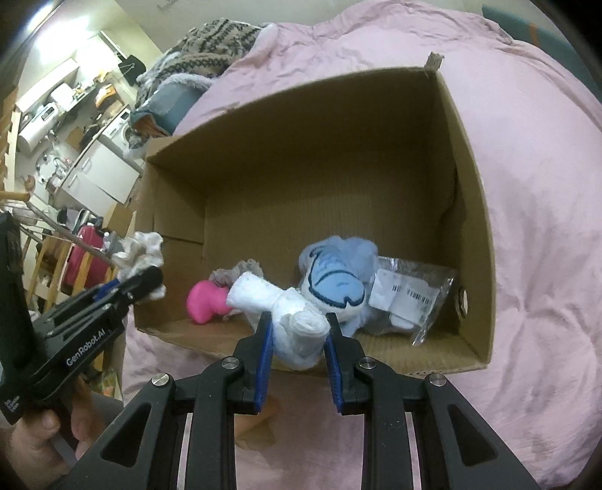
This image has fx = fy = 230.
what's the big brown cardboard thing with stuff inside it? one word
box
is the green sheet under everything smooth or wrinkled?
the sheet is pink, not green, and it's wrinkled
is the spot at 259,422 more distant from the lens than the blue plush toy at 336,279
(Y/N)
Y
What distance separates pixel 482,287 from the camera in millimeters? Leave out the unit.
94
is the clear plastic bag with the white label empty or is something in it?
something's in it
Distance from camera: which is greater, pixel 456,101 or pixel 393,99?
pixel 456,101
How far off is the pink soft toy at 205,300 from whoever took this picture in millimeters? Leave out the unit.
221
